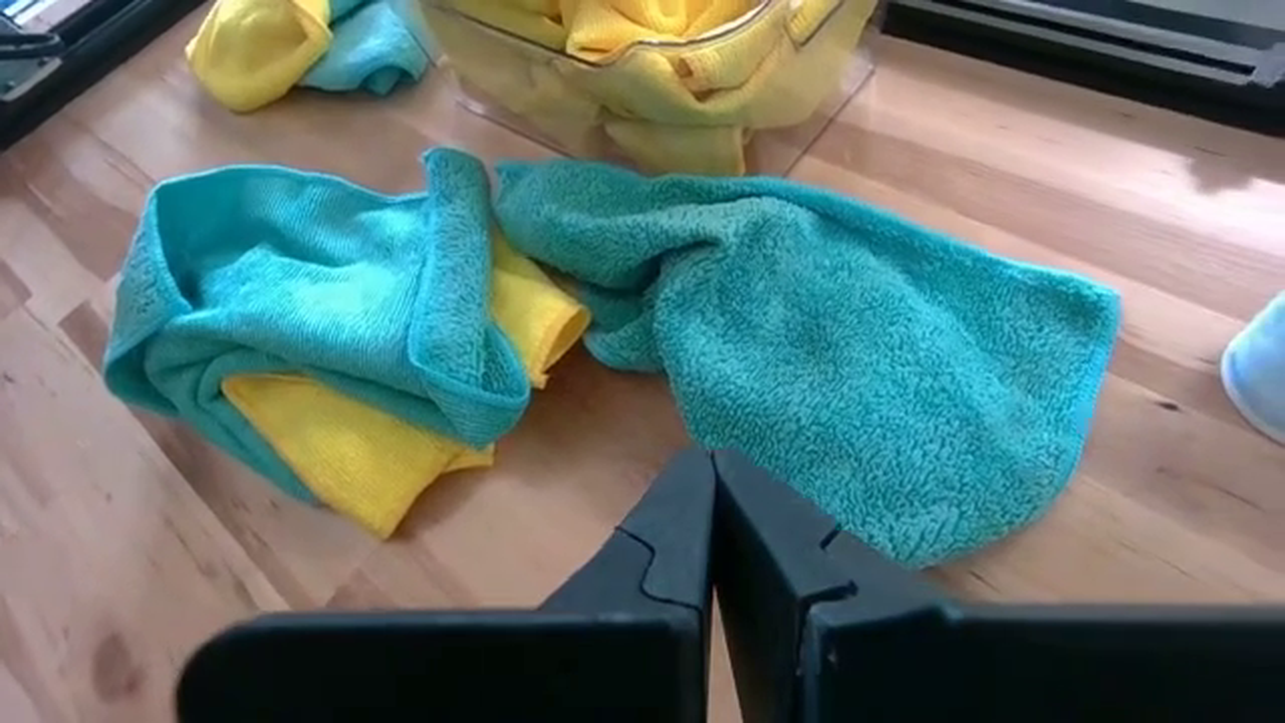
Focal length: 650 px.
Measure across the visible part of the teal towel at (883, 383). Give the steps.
Real span ≈ 21.6 cm
Edges: (579, 280), (1079, 450)
Span in the image = √((1079 − 579)² + (450 − 280)²) = 528 px
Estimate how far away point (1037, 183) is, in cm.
29.5
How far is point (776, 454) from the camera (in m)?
0.22
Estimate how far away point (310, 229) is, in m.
0.33
